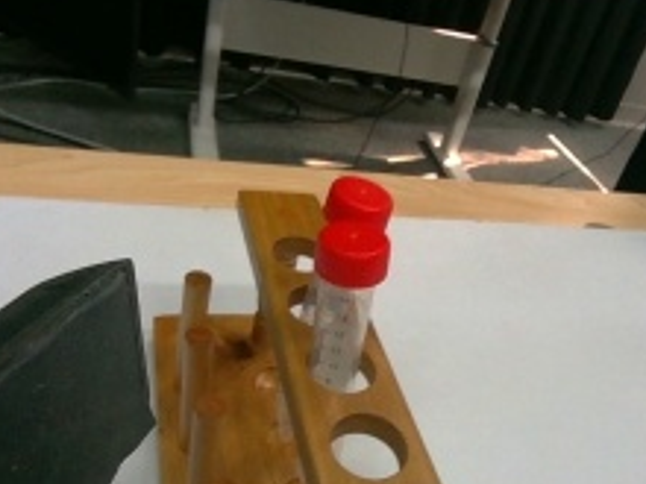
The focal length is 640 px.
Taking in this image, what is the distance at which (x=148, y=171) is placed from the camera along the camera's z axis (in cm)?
47.3

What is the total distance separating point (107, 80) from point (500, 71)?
143.7 cm

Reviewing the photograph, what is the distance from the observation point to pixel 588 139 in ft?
8.044

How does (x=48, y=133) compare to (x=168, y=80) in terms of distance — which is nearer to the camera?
(x=48, y=133)

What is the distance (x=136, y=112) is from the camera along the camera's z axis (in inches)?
72.69

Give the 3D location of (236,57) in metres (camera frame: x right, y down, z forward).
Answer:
(-0.280, -0.614, 2.191)

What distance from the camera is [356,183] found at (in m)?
0.206

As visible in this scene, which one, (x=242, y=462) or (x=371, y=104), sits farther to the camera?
(x=371, y=104)

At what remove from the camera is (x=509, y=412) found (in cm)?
31.9

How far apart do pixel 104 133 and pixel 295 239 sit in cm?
158.6

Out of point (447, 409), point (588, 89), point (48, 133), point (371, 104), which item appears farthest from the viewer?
point (588, 89)

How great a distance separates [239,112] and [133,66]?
1.408ft

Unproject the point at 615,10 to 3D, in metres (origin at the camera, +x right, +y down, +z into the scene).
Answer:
(1.103, -0.877, 2.318)

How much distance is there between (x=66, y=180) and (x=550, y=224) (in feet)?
1.250

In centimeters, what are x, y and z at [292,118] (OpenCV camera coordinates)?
(-8.8, -38.0, 201.2)

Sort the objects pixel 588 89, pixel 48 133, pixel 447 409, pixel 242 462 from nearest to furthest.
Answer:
1. pixel 242 462
2. pixel 447 409
3. pixel 48 133
4. pixel 588 89

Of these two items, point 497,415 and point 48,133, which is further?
point 48,133

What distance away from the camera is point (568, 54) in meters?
2.393

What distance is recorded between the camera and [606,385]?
349mm

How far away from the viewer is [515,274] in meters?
0.425

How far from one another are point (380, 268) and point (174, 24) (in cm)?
213.6

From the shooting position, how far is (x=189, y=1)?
2.102 m

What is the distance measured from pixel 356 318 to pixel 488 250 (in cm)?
28.2
